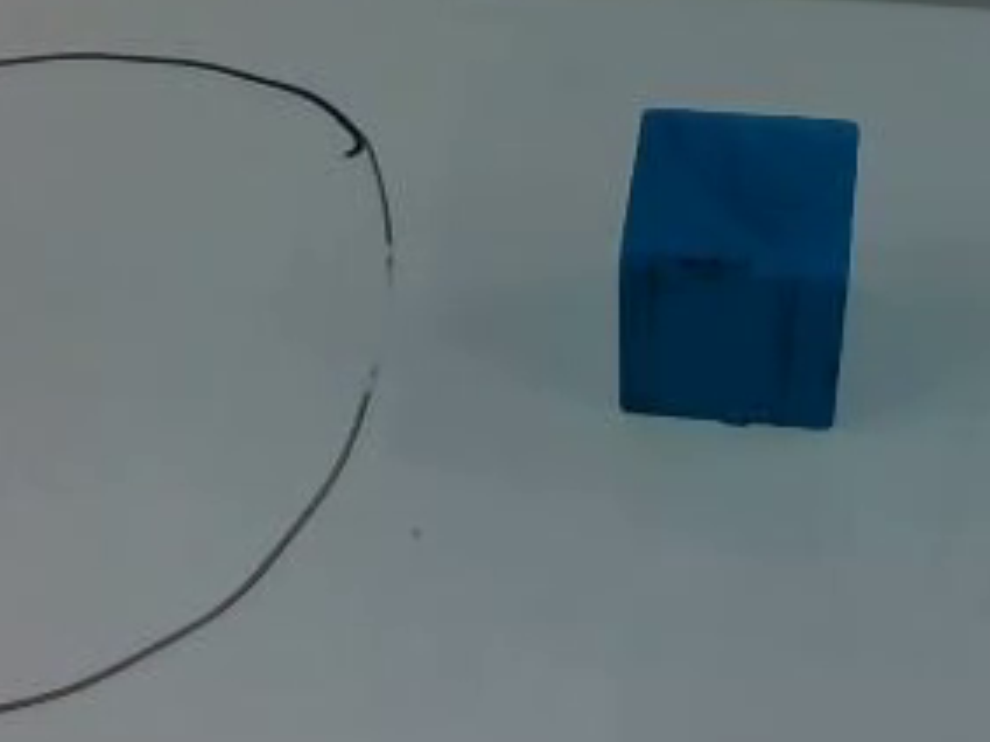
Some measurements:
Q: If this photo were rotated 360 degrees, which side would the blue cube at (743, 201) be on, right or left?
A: right
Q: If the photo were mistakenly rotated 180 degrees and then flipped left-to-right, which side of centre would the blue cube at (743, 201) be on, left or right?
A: right
